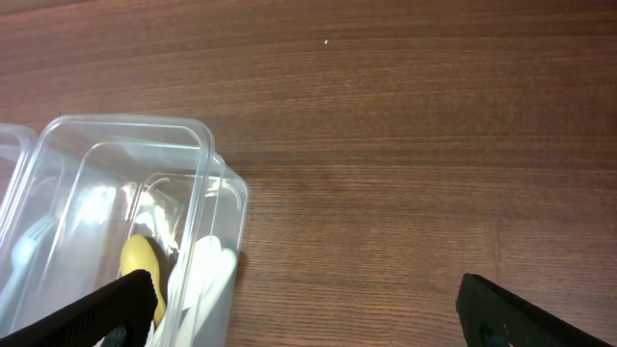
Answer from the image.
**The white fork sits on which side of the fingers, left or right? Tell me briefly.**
Left.

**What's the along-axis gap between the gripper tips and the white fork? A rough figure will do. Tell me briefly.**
0.09m more.

